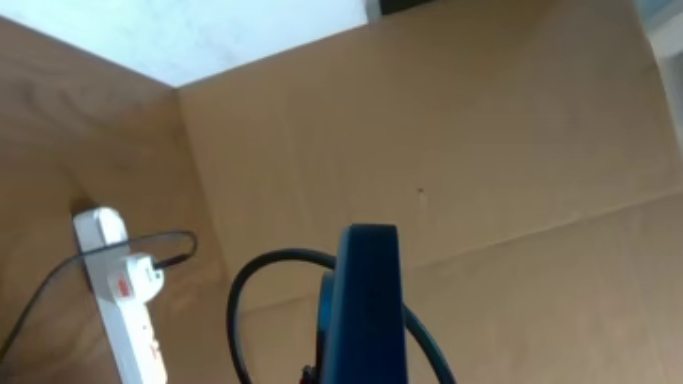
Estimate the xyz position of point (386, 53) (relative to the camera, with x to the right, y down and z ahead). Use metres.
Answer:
(0.075, -0.228, 1.013)

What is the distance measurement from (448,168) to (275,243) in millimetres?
319

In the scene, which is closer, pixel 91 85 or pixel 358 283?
pixel 358 283

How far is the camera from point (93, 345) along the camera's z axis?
23.99 inches

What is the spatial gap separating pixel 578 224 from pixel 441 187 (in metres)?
0.23

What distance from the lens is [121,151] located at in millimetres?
803

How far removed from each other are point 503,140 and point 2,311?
0.74 metres

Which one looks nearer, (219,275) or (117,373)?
(117,373)

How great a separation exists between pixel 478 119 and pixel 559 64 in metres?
0.15

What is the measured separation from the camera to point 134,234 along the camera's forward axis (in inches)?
30.28

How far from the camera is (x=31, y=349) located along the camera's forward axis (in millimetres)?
519

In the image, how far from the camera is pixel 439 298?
3.289 ft

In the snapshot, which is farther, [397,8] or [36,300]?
[397,8]

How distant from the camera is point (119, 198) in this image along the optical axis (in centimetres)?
75.7

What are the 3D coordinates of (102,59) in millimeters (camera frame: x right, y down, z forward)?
(-320, -178, 828)

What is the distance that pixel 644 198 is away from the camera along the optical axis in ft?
3.10

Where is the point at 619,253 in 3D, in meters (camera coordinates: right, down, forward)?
(0.441, 0.097, 0.952)

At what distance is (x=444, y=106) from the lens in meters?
1.00

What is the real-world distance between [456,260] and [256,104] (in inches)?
16.79

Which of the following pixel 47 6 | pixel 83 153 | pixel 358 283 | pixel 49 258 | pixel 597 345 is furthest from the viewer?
pixel 597 345

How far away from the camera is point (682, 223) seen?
0.94m

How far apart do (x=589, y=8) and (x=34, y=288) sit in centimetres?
86.0

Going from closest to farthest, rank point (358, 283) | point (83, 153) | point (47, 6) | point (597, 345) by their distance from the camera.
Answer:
point (358, 283)
point (47, 6)
point (83, 153)
point (597, 345)
